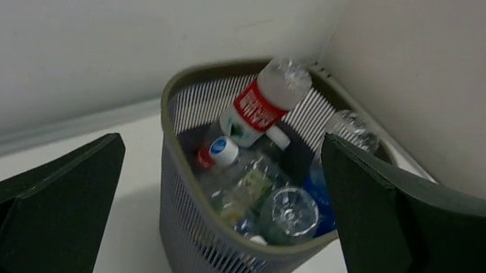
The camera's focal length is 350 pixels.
1. distance left right from fingers to the bin at [214, 257] (mm)?
Left by 15 mm.
2. How far does the camera sit from the bin at [214, 257] (mm)?
~361 mm.
